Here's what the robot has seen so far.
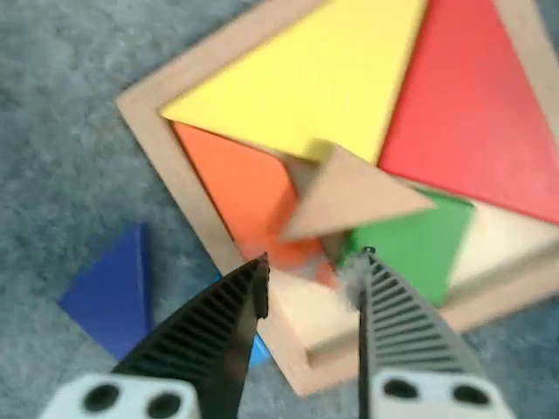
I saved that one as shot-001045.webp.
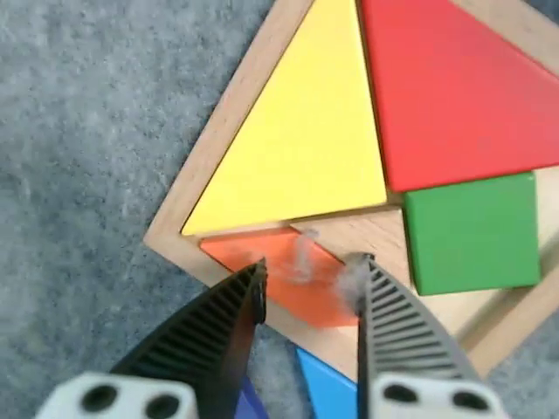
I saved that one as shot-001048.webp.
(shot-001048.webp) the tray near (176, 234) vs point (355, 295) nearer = point (355, 295)
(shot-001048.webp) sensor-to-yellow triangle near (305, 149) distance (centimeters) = 11.8
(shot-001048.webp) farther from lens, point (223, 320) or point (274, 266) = point (274, 266)
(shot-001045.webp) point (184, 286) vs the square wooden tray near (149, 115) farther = point (184, 286)
